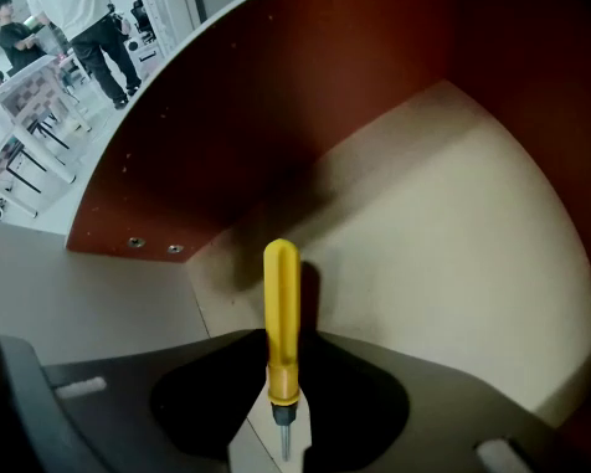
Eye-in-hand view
<question>Quick one: depth of the spot at pixel column 271, row 330, in inches? A rough figure will do. Format: JSON</question>
<answer>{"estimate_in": 4}</answer>
<question>Camera-to-spot at pixel column 441, row 349 range, in inches? A rough figure will do. Format: JSON</question>
<answer>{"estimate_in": 4}</answer>
<question>Estimate the camera's range to the spot at pixel column 400, row 181. Use inches. A rough figure will do. Format: JSON</question>
<answer>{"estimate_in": 4}</answer>
<question>Quick one: depth of the spot at pixel column 396, row 262, in inches? A rough figure will do. Format: JSON</question>
<answer>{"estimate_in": 4}</answer>
<question>How far back from the lens is the spot at pixel column 277, row 385, in inches? A rough figure will do. Format: JSON</question>
<answer>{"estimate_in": 4}</answer>
<question>Check whether the distance from the camera to the spot at pixel column 405, row 243 is below 2.8 inches. Format: JSON</question>
<answer>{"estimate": false}</answer>
